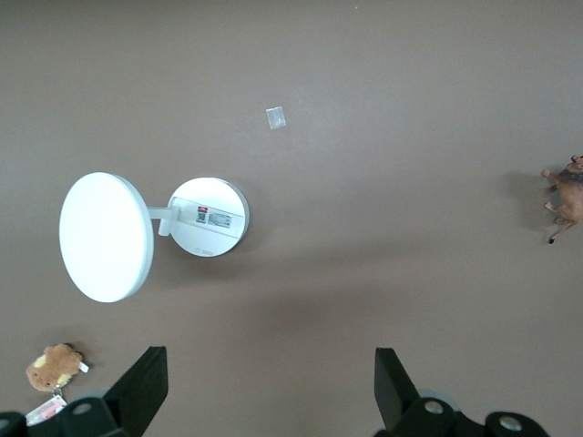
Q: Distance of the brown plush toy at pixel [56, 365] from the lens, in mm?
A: The estimated depth of the brown plush toy at pixel [56, 365] from the camera is 555 millimetres.
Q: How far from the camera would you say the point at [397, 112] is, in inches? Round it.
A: The point at [397, 112] lies at roughly 20 inches from the camera.
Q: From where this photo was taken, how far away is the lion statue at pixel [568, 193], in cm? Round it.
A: The range from the camera to the lion statue at pixel [568, 193] is 49 centimetres.
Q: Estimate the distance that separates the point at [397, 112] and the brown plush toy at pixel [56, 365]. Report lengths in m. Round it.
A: The straight-line distance between the point at [397, 112] and the brown plush toy at pixel [56, 365] is 0.66 metres.
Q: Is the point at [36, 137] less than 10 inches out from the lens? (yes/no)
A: No
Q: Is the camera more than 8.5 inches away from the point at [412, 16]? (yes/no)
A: Yes
